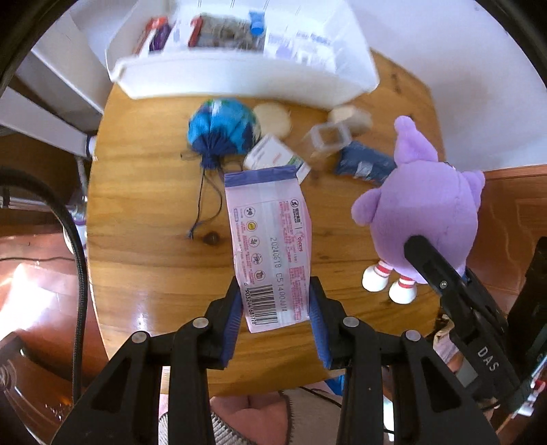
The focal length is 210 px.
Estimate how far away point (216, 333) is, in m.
0.076
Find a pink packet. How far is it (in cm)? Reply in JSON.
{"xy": [270, 246], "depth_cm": 10.6}
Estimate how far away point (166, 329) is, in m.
0.225
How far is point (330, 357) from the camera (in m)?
0.065
